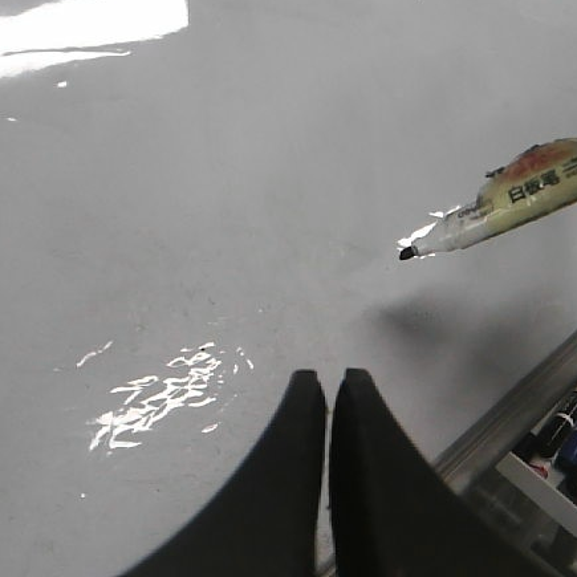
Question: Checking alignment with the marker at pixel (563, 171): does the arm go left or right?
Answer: right

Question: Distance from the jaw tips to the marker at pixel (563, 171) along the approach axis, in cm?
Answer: around 12.1cm

